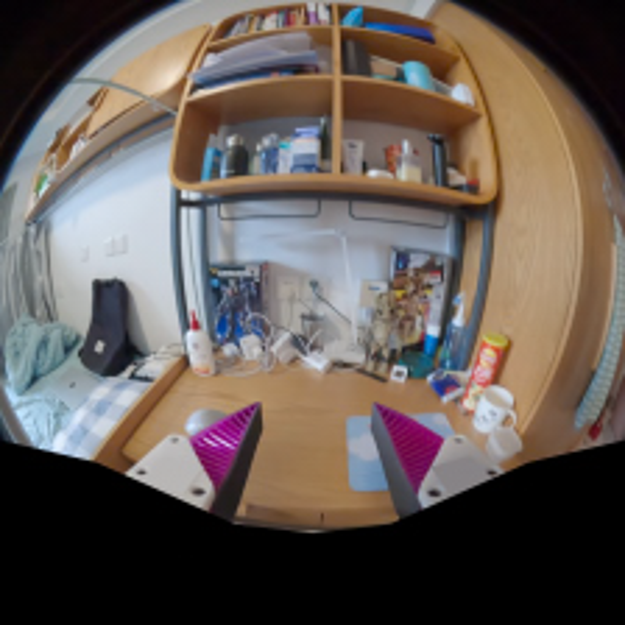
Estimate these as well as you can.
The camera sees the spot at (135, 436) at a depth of 15.6 inches.
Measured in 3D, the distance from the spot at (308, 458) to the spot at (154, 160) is 46.7 inches.
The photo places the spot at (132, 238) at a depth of 32.5 inches.
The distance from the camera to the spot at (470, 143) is 18.4 inches.
